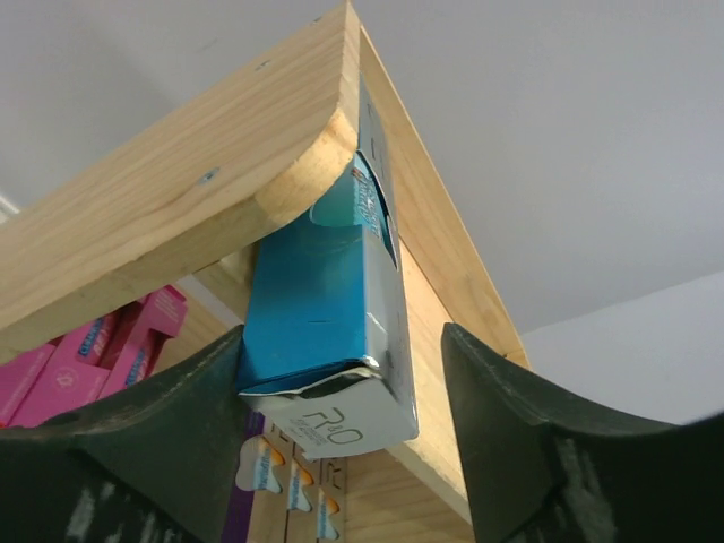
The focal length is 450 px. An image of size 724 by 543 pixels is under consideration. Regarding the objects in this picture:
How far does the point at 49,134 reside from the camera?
0.488 m

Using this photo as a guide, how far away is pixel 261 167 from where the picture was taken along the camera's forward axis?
14.5 cm

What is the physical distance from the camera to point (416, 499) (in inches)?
17.34

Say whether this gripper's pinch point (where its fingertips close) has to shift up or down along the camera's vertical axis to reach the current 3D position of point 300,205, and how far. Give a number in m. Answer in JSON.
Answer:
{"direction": "up", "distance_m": 0.041}

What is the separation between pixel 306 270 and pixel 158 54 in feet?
1.330

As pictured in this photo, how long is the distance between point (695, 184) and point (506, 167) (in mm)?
220

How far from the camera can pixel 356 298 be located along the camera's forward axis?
130 millimetres

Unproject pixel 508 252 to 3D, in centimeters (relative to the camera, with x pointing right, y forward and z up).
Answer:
(18.9, 58.4, 2.8)

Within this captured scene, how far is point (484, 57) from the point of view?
429mm

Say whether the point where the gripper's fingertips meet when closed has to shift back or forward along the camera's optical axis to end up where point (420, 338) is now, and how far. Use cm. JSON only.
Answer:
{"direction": "forward", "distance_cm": 17.4}

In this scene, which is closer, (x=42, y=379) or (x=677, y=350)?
(x=42, y=379)

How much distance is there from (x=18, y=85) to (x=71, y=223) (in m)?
0.345

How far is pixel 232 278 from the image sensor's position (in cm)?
15.2

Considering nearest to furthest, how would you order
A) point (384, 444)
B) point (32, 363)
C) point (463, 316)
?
1. point (384, 444)
2. point (32, 363)
3. point (463, 316)

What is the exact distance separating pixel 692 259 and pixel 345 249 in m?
0.610

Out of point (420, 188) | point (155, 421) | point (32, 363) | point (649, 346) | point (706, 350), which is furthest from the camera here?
point (649, 346)

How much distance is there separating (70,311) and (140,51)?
374 millimetres

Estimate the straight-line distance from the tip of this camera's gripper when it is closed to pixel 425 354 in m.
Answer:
0.184

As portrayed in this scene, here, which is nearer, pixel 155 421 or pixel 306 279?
pixel 155 421

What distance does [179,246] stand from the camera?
14.4cm

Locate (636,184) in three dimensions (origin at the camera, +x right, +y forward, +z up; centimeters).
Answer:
(31.5, 51.0, 10.3)

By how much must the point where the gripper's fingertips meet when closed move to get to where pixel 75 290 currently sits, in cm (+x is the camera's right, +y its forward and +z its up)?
(-9.8, 0.9, 1.4)

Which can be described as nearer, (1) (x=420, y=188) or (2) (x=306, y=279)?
(2) (x=306, y=279)

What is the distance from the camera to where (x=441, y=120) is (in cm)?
47.1

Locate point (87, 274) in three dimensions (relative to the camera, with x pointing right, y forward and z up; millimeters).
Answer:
(-103, 163, 0)

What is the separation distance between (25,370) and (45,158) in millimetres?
367

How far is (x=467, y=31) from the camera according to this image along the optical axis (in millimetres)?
415
